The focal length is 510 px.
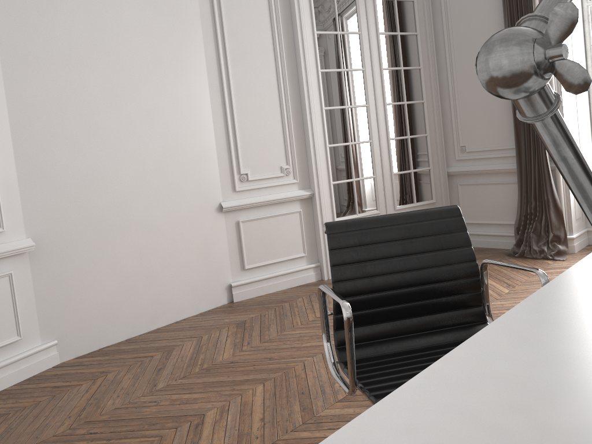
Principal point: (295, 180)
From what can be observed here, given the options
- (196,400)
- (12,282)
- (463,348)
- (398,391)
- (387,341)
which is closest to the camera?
(398,391)

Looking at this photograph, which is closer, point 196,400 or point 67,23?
point 196,400

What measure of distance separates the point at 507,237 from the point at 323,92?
225 cm

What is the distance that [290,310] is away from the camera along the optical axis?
3759 mm

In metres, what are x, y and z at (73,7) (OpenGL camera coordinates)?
(-1.46, 1.13, -3.35)

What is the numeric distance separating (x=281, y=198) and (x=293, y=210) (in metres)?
0.19

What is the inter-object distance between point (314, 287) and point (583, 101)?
3.04m

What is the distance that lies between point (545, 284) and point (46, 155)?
2.92 m

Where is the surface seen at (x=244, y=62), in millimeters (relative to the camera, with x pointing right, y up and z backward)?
(-427, 977, -4219)

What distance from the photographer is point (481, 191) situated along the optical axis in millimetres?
5039

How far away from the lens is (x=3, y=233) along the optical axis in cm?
299

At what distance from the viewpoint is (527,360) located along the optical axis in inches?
36.0

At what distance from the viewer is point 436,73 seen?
5.12 meters

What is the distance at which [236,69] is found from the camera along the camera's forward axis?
4.18 meters

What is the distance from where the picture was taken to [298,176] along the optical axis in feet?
14.6

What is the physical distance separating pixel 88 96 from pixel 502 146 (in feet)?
12.0

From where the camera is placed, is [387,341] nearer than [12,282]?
Yes

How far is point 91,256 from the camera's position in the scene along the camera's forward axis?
338 cm

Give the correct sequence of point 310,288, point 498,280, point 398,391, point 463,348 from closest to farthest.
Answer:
point 398,391, point 463,348, point 498,280, point 310,288

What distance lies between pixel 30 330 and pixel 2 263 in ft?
1.49

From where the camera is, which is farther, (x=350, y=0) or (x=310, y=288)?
(x=350, y=0)

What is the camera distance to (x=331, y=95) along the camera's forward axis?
15.0 feet

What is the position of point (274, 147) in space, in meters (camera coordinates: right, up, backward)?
(-0.18, 0.28, -4.35)
